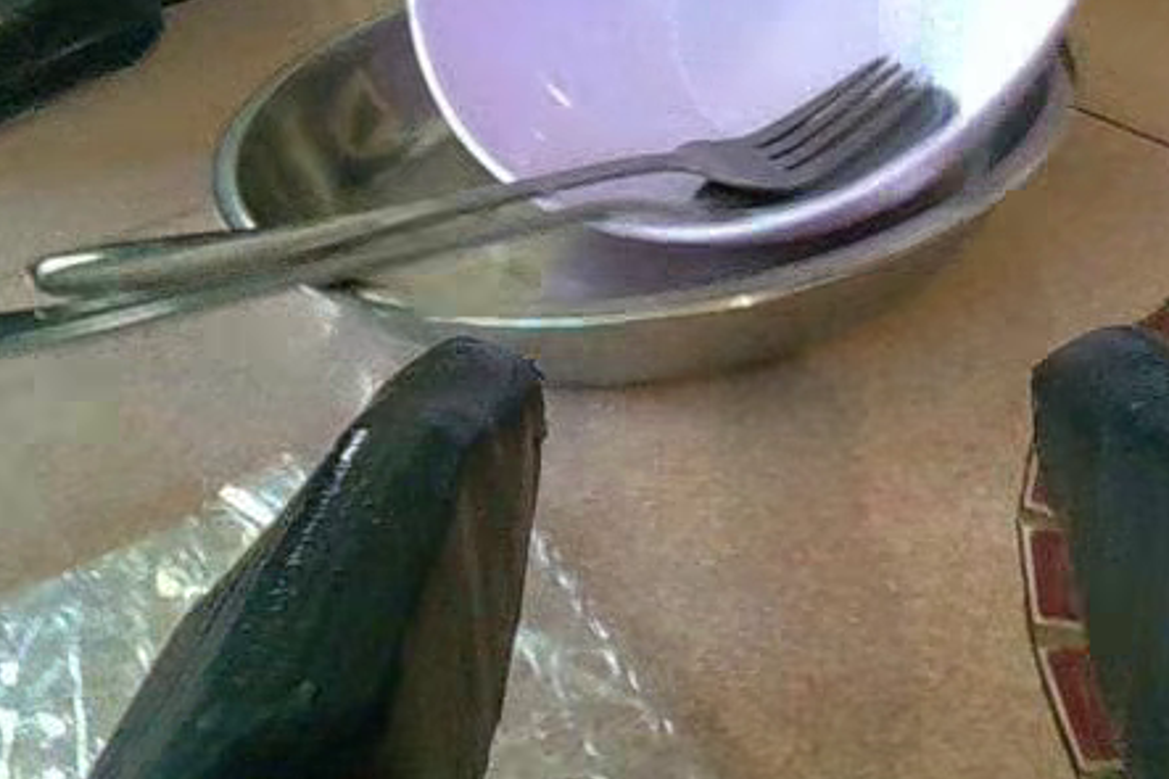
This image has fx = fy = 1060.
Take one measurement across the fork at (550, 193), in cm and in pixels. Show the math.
Physical size ≈ 15.0 cm
Opposite edges: (138, 292), (916, 107)
Apparent size = √((916 − 138)² + (292 − 107)²) = 800 px
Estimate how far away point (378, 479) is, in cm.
7.2
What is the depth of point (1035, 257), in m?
0.213
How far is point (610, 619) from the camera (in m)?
0.154
